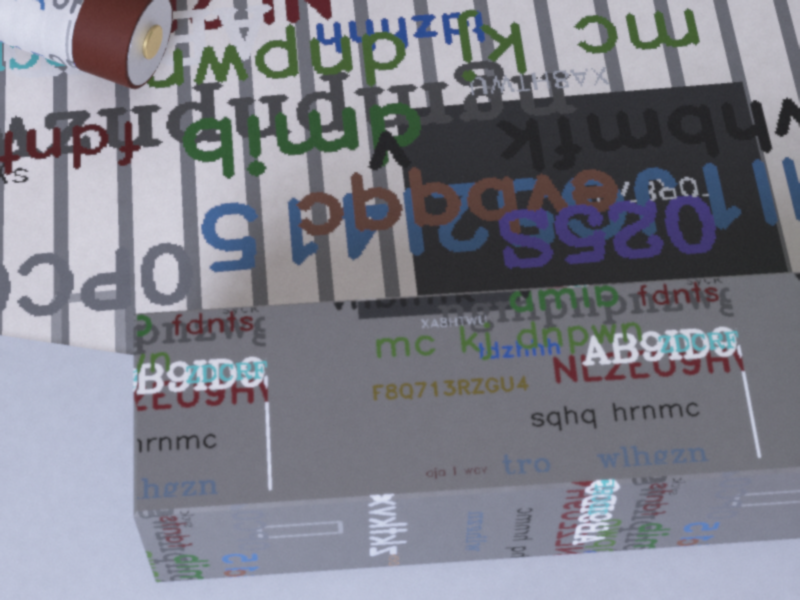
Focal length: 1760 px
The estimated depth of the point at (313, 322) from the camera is 376 millimeters.
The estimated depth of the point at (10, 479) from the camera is 401 millimeters.
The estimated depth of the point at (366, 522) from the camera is 367 millimeters.
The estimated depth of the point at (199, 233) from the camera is 434 millimeters.
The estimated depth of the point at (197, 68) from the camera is 459 millimeters.
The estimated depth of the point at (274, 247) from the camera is 432 millimeters.
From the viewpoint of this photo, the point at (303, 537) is 371 millimeters away.
